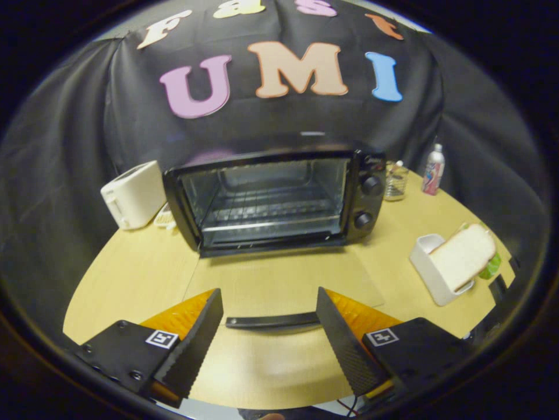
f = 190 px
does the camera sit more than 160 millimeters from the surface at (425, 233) Yes
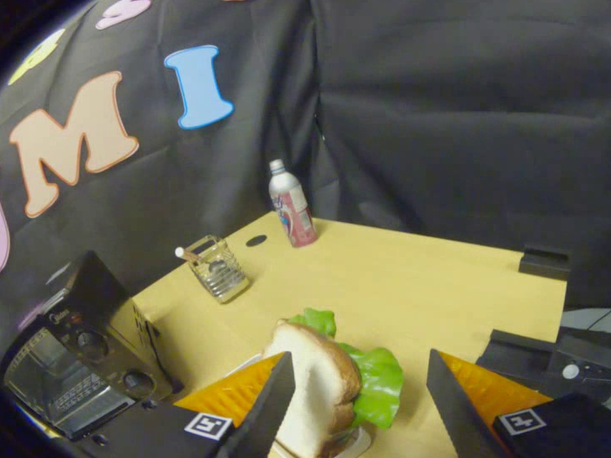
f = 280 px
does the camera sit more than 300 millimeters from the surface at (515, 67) Yes
